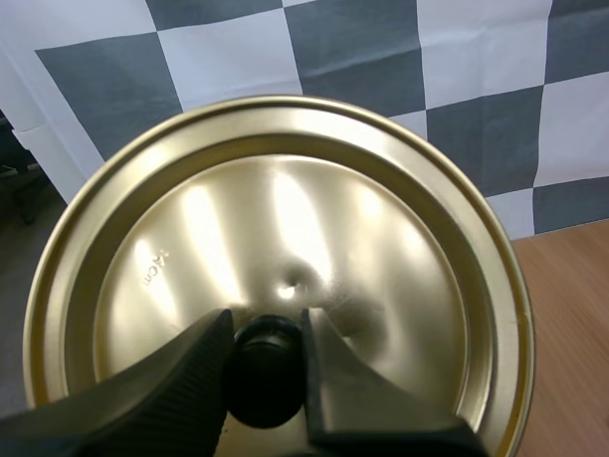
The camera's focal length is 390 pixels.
> Checking: how far is the spot at (218, 165) from my camera right now?
About 6.2 inches.
> Give the depth of the lid at pixel (284, 208) relative to the camera.
About 6.0 inches.
> Figure out whether the spot at (271, 249) or the spot at (514, 100) is nearer the camera.
The spot at (271, 249).
> From the camera, how far is the spot at (394, 253)?
About 5.9 inches.
> the depth at the spot at (444, 335)?
About 5.8 inches.
> Is the spot at (259, 47) nearer than 40 inches to the camera or not? Write 1 for yes and 0 for no.
1
> Distance, the lid at pixel (284, 208) to the spot at (415, 296)?
About 2.4 inches.
